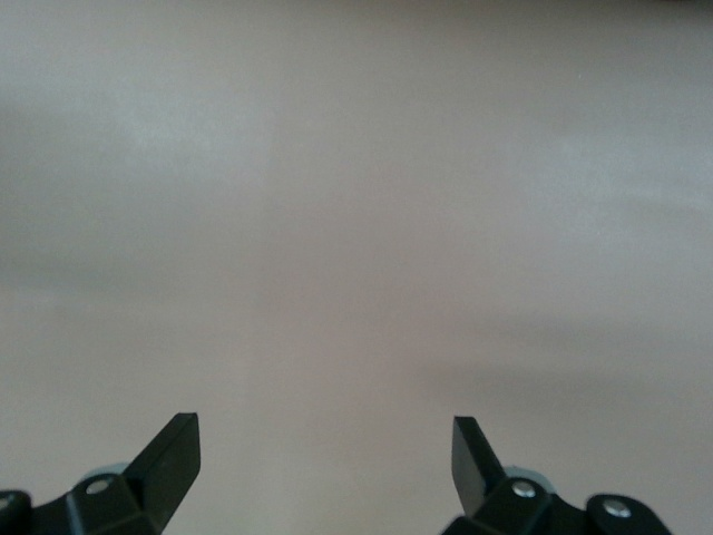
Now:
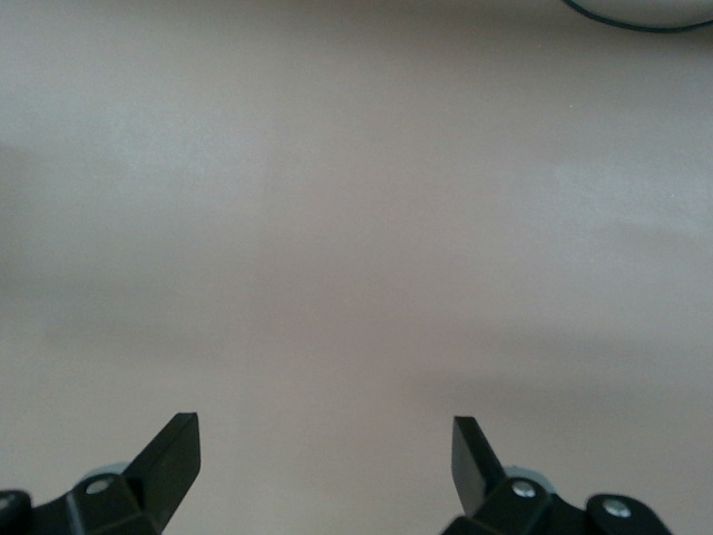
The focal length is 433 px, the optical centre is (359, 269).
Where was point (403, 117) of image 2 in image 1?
[410, 88]
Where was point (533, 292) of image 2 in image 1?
[538, 265]
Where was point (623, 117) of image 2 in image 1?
[632, 87]
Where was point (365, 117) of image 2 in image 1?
[372, 88]
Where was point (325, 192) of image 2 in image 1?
[331, 164]
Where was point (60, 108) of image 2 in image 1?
[66, 80]
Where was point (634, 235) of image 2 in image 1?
[641, 208]
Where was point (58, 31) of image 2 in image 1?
[61, 0]
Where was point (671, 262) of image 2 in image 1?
[678, 235]
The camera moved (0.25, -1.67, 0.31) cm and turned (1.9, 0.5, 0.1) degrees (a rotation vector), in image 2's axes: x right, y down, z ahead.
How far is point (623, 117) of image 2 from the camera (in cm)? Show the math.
Same point in image 1: (632, 87)
Lens distortion: small
Without the rotation = (632, 87) rotated by (-1.9, -0.5, -0.1) degrees = (623, 104)
Shift in y = 104 - 117 = -13 px
Pixels from centre = 104 - 269 = -165 px
Depth = (focal length * move down - pixels from centre * move ahead) / shift = (433 * (-1.67) - (-165) * 0.31) / (-13) = (-723.11 - (-51.15)) / (-13) = -671.96 / (-13) = 51.7 cm
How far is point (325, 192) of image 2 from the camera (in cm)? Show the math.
Same point in image 1: (331, 164)
Lens distortion: small
Without the rotation = (331, 164) rotated by (-1.9, -0.5, -0.1) degrees = (327, 179)
Shift in y = 179 - 192 = -13 px
Pixels from centre = 179 - 269 = -90 px
Depth = (focal length * move down - pixels from centre * move ahead) / shift = (433 * (-1.67) - (-90) * 0.31) / (-13) = (-723.11 - (-27.9)) / (-13) = -695.21 / (-13) = 53.5 cm
